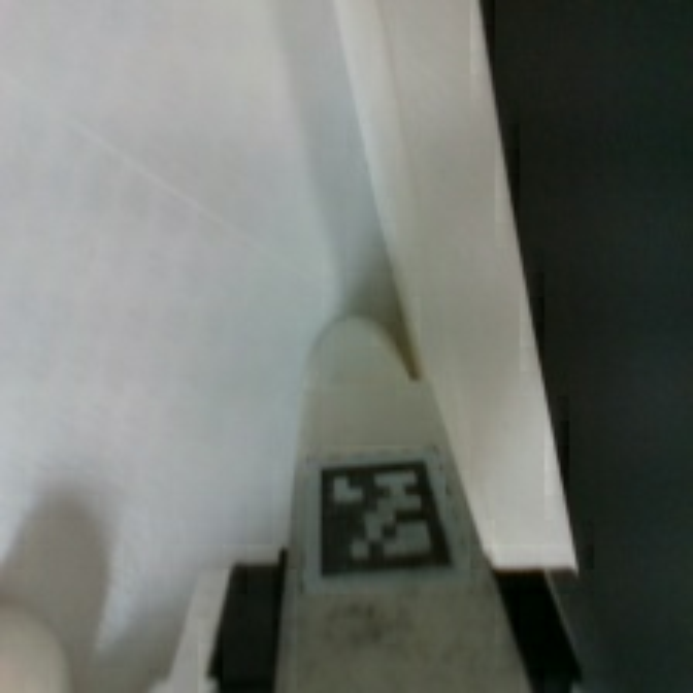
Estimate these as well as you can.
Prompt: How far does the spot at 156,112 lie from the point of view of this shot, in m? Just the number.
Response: 0.129

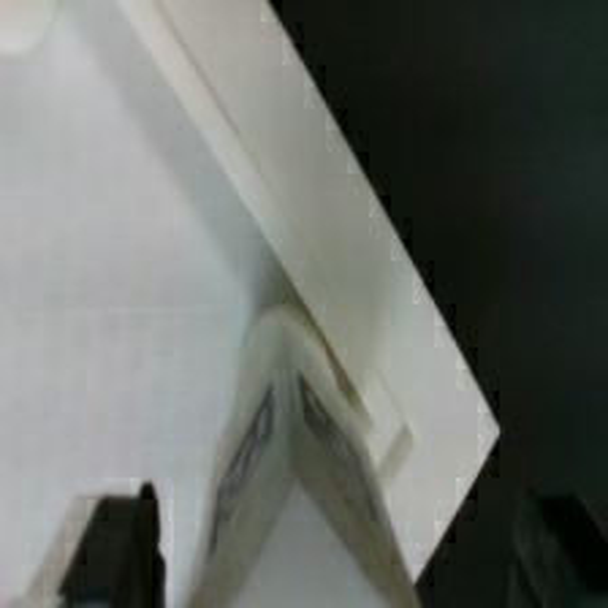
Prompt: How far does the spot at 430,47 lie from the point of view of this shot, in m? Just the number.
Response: 0.148

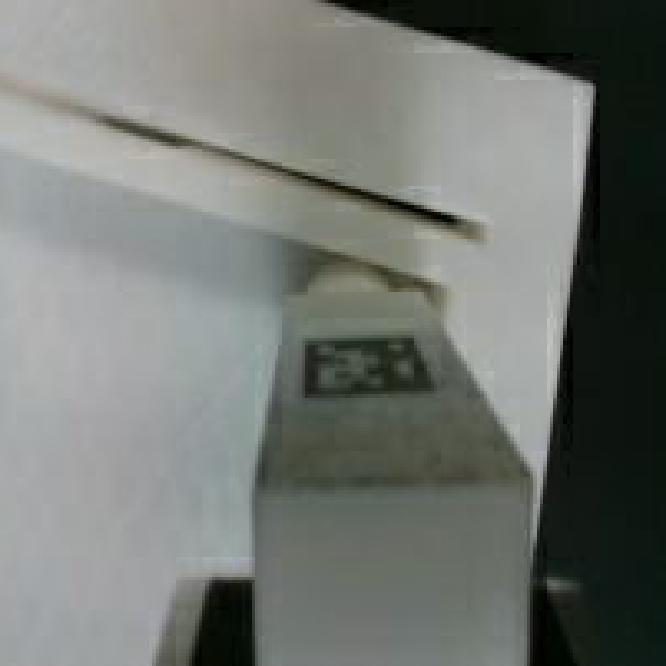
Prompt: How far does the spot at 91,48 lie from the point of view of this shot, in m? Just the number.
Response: 0.112

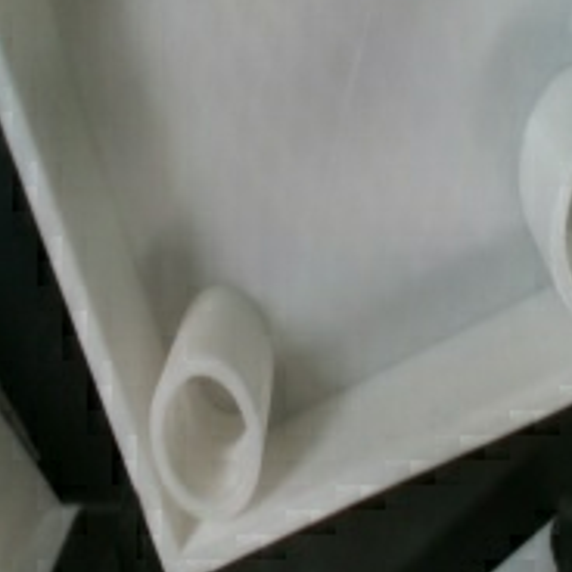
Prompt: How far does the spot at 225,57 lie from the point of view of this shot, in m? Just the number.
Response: 0.140

